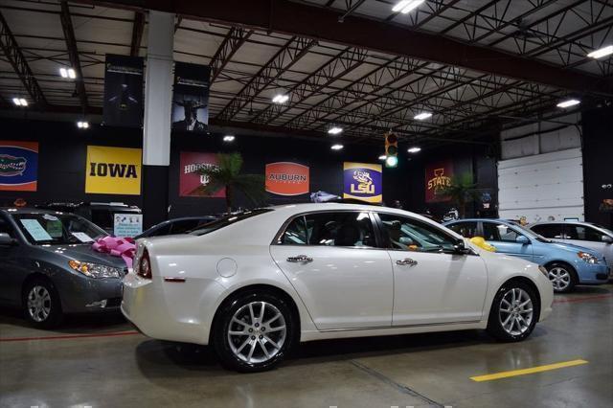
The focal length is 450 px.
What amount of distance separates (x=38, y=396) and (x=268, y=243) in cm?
197

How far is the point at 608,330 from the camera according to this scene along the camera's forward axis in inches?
212

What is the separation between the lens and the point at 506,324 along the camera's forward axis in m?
4.69

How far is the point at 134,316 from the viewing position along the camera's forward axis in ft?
11.8

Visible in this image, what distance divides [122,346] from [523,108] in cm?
2306

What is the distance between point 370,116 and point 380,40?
11102 millimetres

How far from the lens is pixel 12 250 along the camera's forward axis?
5.50m

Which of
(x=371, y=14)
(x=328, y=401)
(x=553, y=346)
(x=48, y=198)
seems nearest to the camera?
(x=328, y=401)

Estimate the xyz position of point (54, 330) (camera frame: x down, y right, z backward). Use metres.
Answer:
(1.45, -2.88, -5.13)

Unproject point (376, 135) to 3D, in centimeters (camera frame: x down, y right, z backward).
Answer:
(-441, 453, -2895)

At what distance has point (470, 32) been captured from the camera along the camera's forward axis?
14.3 metres

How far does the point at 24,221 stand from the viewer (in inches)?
227

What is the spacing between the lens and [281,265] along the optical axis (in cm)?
374

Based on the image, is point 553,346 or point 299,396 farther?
point 553,346

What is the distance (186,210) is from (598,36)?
19.5 m

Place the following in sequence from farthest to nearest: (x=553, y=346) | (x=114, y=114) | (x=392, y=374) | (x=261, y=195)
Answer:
(x=261, y=195)
(x=114, y=114)
(x=553, y=346)
(x=392, y=374)

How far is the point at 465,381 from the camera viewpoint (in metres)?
3.51

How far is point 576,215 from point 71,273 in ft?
72.7

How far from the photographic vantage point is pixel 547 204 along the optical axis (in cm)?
2259

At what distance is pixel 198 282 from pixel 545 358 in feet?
10.7

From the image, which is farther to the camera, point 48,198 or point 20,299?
point 48,198

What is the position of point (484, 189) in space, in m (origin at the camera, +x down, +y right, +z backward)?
(-0.86, 10.29, -26.05)

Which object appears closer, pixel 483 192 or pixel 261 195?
pixel 261 195
